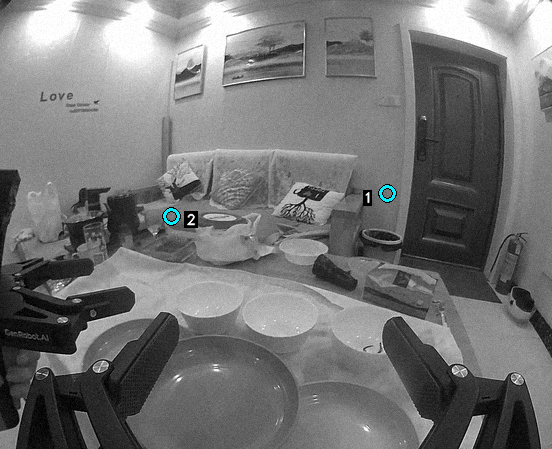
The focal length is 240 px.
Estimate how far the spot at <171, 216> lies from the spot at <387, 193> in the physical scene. 1.58 meters
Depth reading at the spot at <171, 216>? 1.62 meters
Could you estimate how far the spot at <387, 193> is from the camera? 1.71 meters
